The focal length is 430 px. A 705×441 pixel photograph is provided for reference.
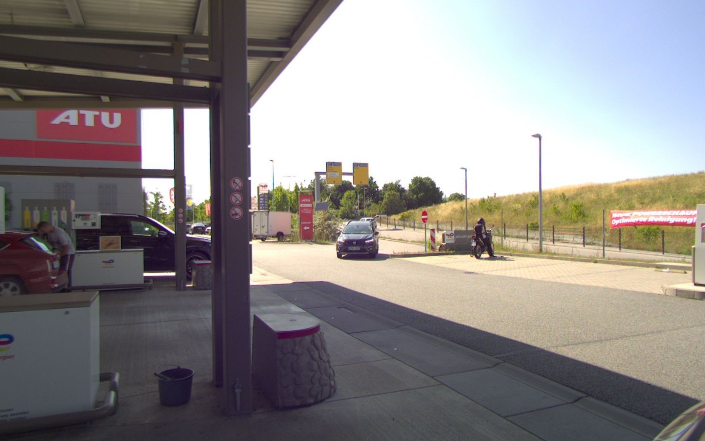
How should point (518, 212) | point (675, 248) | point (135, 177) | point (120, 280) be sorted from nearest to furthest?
1. point (120, 280)
2. point (135, 177)
3. point (675, 248)
4. point (518, 212)

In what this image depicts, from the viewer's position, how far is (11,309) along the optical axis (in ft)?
20.9

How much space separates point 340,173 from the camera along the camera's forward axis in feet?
195

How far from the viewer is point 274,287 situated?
1046 cm

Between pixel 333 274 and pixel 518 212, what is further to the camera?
pixel 518 212

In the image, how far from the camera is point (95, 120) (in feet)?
85.5

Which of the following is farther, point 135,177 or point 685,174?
point 685,174

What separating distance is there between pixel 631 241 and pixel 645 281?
24455 millimetres

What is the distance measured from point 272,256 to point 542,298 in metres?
13.2

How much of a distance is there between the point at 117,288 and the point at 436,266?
10756 mm

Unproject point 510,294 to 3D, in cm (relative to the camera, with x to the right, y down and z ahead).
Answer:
(333, 151, 946)

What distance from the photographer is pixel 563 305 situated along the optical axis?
26.6 ft

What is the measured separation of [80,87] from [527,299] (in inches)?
323

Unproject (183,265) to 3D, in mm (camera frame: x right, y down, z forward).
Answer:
(-3874, 981, 9612)

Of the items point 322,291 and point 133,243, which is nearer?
point 322,291

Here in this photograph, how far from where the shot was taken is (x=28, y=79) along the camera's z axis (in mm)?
3355

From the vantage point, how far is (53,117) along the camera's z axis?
986 inches

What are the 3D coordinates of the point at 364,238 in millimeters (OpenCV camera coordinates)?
(501, 760, 18964)

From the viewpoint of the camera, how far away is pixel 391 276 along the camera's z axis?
1271cm

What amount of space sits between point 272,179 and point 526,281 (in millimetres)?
36899

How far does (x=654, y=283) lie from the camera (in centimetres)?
1076

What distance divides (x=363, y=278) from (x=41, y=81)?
31.5ft

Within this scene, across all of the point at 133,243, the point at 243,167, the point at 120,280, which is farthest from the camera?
the point at 133,243
